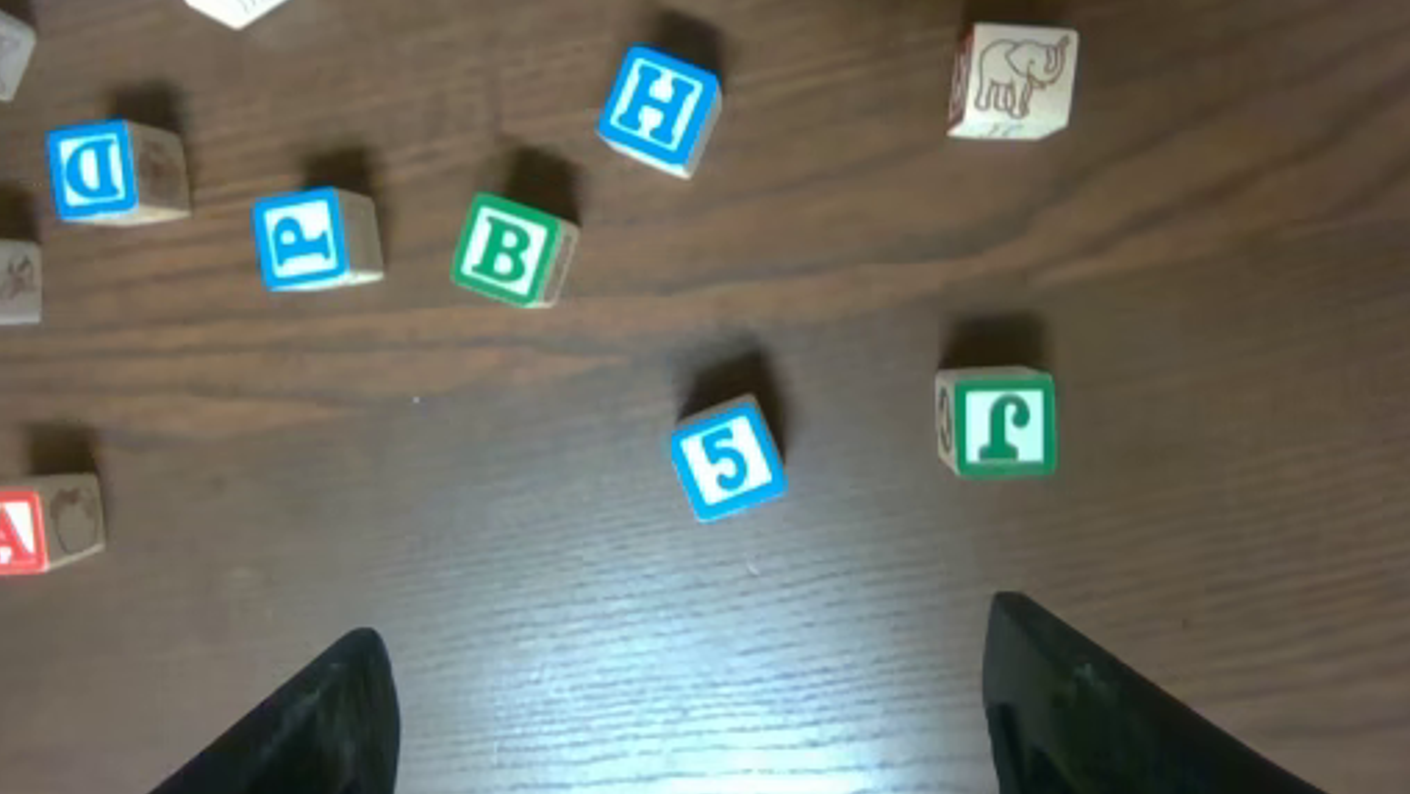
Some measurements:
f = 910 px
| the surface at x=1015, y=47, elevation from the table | 0.031 m |
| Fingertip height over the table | 0.222 m |
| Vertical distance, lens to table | 0.313 m |
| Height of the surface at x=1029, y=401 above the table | 0.031 m |
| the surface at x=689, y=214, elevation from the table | 0.000 m |
